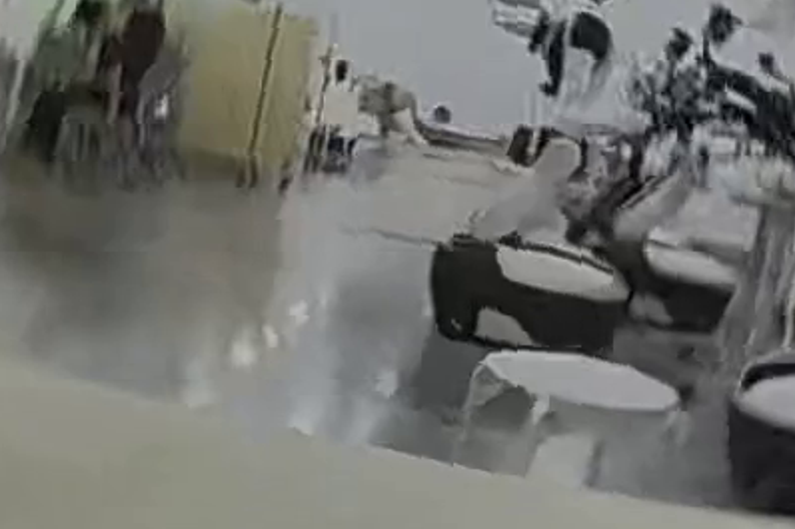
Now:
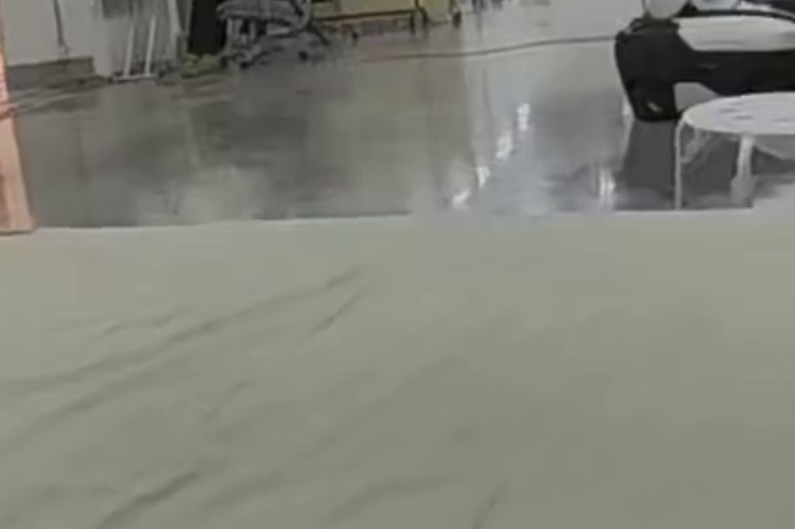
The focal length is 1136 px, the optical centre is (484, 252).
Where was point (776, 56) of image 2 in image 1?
[585, 304]
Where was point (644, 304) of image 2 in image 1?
out of view
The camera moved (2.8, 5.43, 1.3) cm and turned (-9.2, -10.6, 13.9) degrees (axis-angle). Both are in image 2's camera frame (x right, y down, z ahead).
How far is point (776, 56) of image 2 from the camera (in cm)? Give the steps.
Match in image 1: (585, 304)
Lens distortion: too large to triangulate
Depth by eye ≈ 388.0 cm
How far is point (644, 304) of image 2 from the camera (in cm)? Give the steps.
Match in image 1: out of view, so can't triangulate
Depth by eye ≈ 87.9 cm
